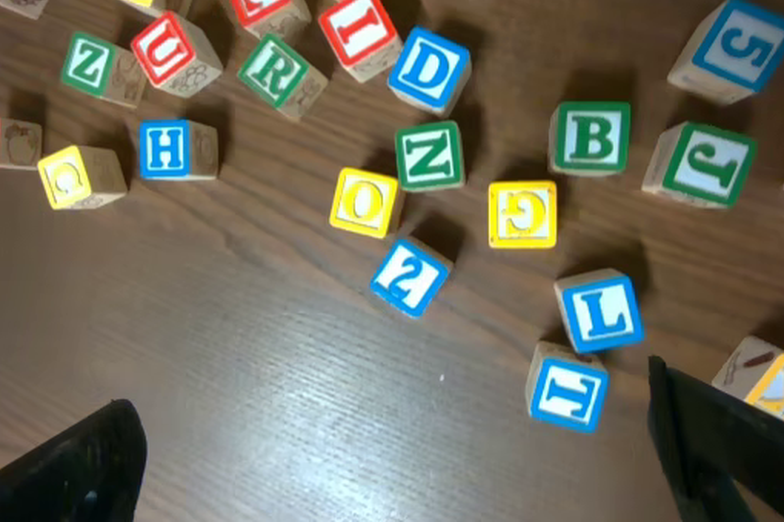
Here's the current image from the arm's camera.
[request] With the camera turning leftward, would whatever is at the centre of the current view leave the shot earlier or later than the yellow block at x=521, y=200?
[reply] later
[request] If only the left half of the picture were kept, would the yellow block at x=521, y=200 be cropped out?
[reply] yes
